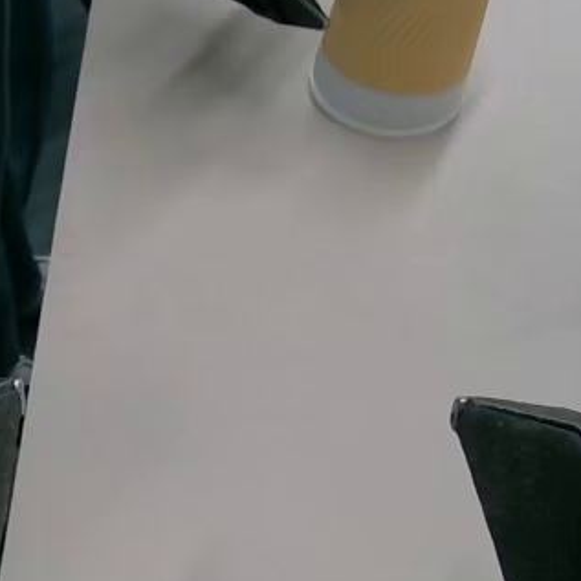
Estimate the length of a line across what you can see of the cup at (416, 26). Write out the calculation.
Actual span ≈ 6.1 cm
Edges: (333, 5), (475, 42)
Span in pixels = √((475 − 333)² + (42 − 5)²) = 147 px
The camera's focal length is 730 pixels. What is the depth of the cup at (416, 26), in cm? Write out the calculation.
Depth = focal length × actual span ÷ span in pixels = 730 × 6.1 ÷ 147 = 30.3 cm
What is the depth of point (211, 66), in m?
0.353
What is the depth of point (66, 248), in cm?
28.0
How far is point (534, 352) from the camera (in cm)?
26.0
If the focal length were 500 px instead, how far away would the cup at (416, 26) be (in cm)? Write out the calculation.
Depth = focal length × actual span ÷ span in pixels = 500 × 6.1 ÷ 147 = 20.7 cm
